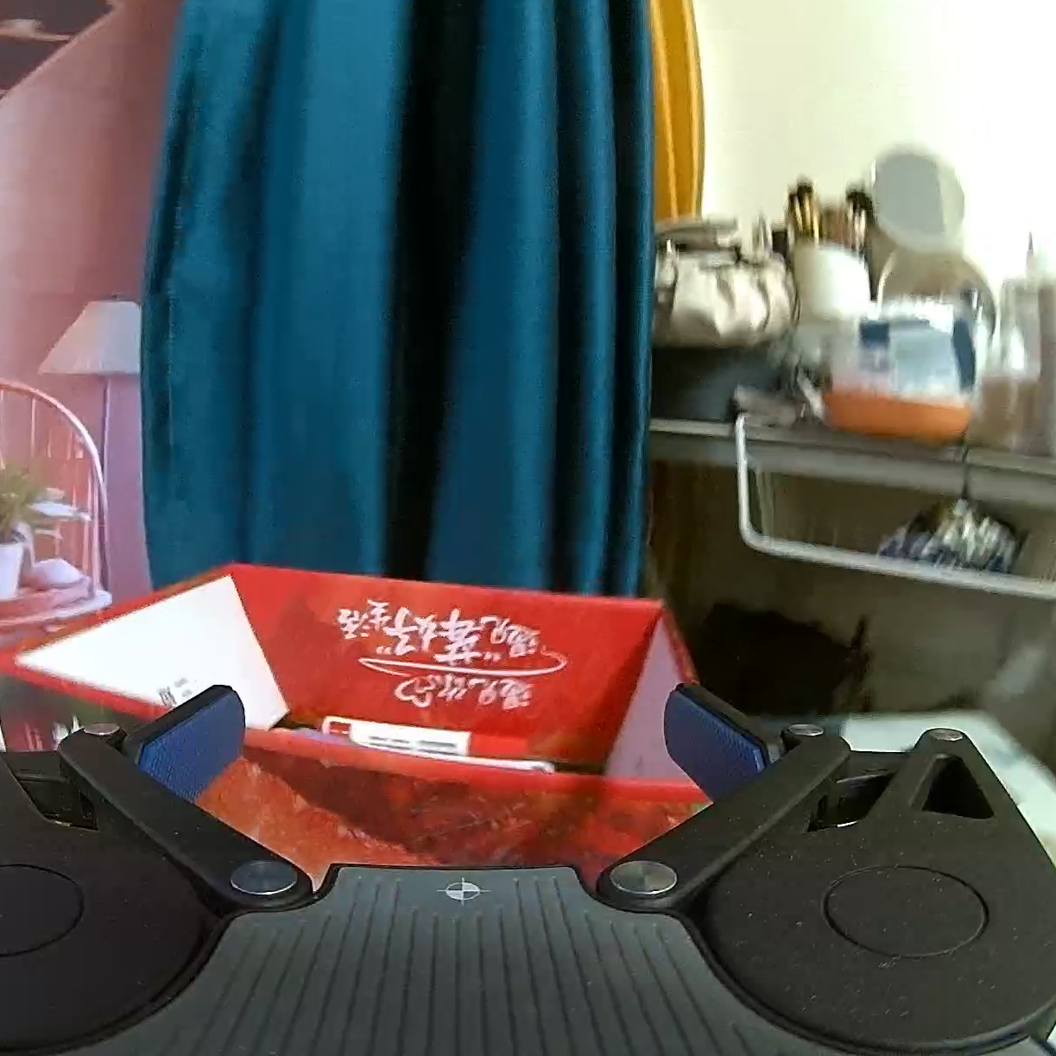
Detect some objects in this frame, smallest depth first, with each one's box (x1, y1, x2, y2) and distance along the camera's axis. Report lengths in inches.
- orange bowl: [823, 389, 971, 443]; 17.1 in
- beige bag: [654, 220, 795, 348]; 22.9 in
- round mirror: [869, 149, 965, 254]; 27.0 in

